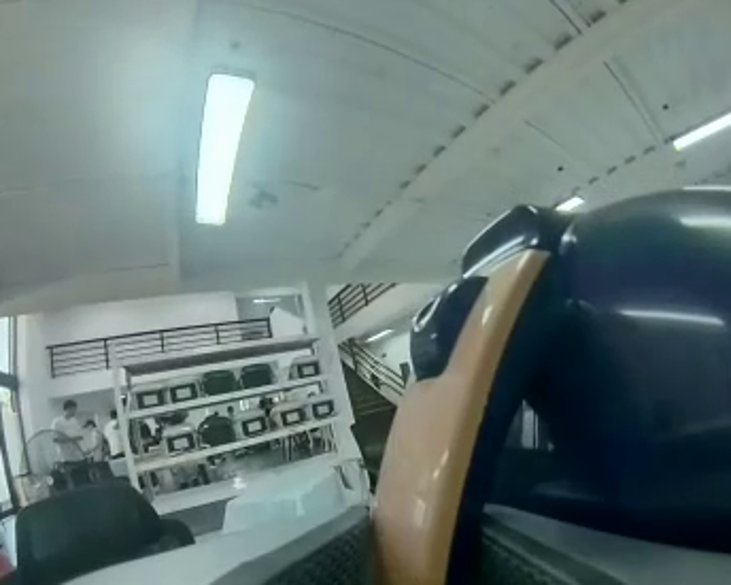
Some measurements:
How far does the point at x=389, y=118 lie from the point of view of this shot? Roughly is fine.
2.1 m
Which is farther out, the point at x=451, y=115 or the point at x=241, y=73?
The point at x=451, y=115
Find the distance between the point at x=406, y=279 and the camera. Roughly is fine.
4.6 m
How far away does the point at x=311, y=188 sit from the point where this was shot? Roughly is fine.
2.7 m
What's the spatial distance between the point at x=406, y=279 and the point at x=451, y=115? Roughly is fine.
2.7 m
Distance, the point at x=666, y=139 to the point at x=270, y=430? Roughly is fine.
4.9 m
